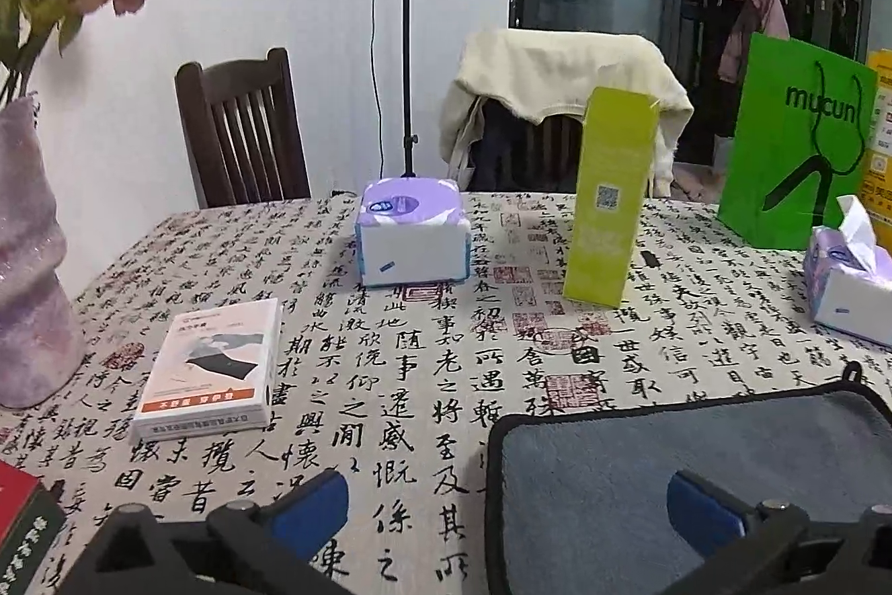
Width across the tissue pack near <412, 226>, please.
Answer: 9.9 centimeters
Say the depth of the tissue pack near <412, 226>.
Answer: 41.6 centimeters
